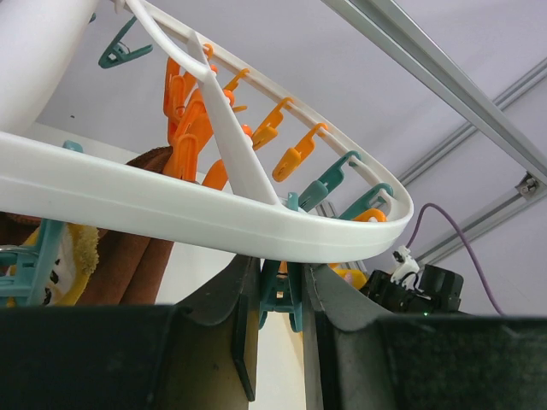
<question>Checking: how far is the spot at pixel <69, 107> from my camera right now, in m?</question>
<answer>approximately 0.584 meters</answer>
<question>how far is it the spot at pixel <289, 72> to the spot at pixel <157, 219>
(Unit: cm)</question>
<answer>approximately 62.1 centimeters</answer>
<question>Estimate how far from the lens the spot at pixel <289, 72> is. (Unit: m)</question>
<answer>approximately 0.643 meters</answer>
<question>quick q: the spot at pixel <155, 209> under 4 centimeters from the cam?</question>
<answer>no</answer>
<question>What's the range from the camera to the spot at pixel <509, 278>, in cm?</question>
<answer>approximately 76.8 centimeters</answer>
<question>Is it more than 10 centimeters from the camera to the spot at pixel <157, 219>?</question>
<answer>no</answer>
